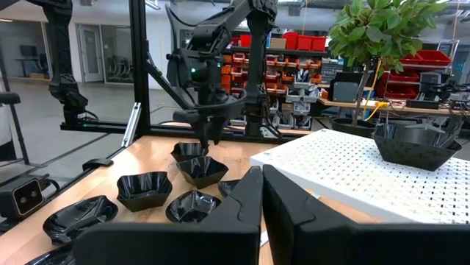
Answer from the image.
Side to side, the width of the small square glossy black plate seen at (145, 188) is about 0.09 metres.
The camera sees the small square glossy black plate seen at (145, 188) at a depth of 0.44 metres.
